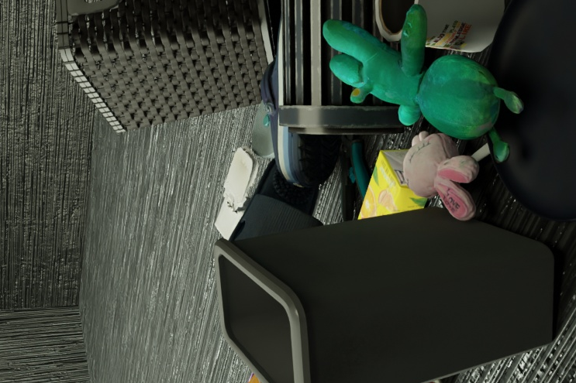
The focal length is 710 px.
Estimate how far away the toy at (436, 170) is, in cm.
64.9
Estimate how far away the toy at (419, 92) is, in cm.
59.7
